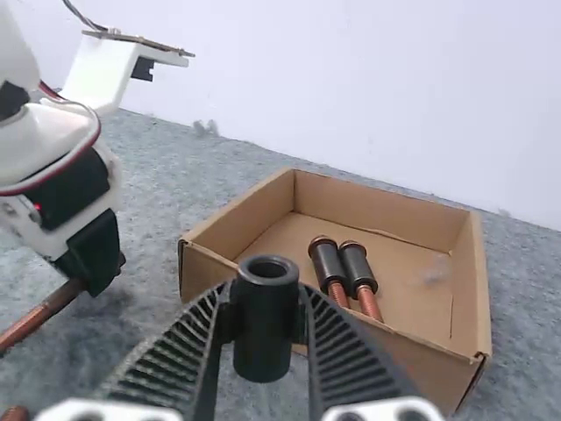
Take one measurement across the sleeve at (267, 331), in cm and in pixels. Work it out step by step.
Physical size ≈ 3.9 cm
Opposite edges: (267, 254), (267, 381)
Apparent size = 381 - 254 = 127 px
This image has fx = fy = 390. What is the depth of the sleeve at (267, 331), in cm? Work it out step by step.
Depth = focal length · physical size / apparent size = 390 · 3.9 / 127 = 12.0 cm
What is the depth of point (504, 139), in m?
0.380
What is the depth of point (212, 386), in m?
0.093
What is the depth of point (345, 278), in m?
0.246
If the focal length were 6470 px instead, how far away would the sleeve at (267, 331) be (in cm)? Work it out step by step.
Depth = focal length · physical size / apparent size = 6470 · 3.9 / 127 = 198.7 cm
